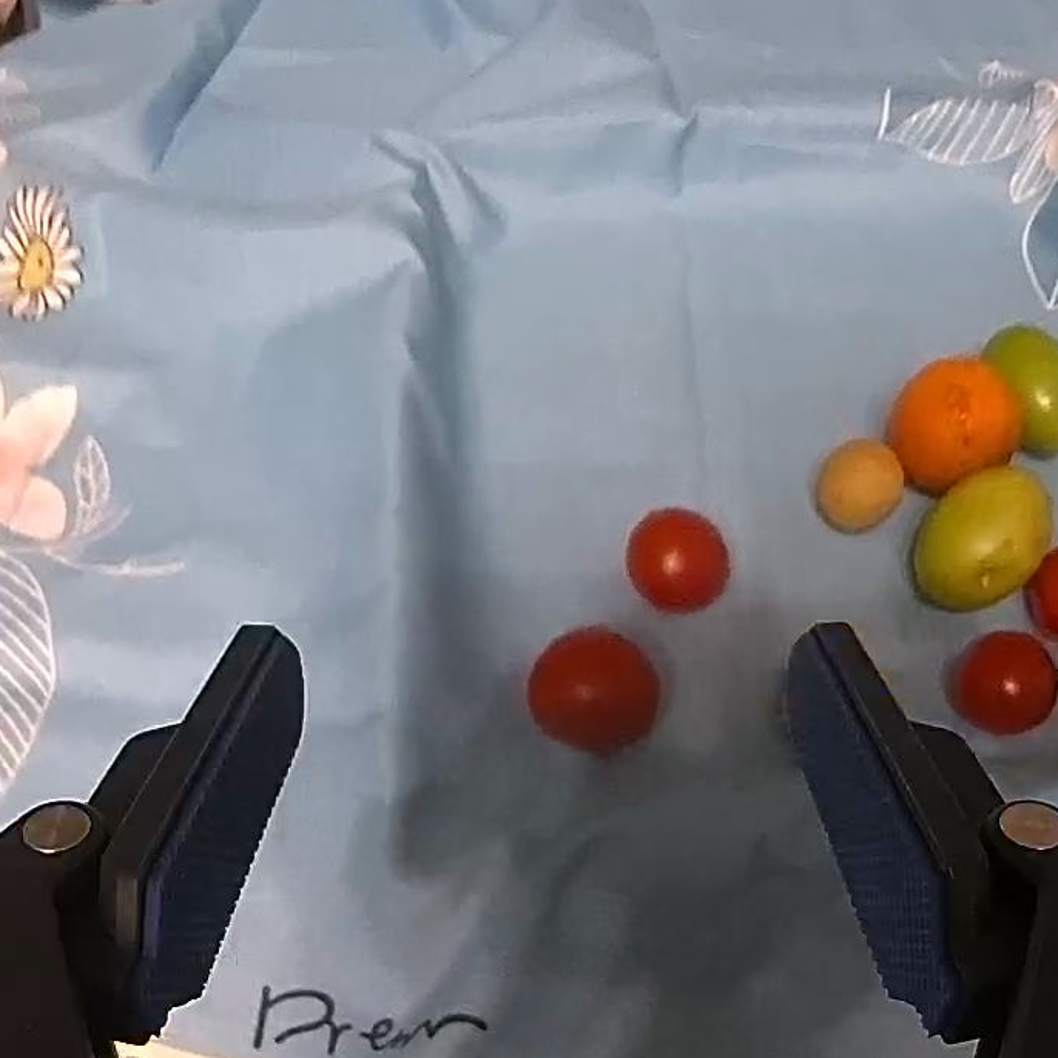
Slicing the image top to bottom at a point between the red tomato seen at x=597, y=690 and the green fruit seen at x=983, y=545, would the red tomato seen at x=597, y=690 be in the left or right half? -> left
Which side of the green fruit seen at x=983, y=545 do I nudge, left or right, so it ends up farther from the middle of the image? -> left
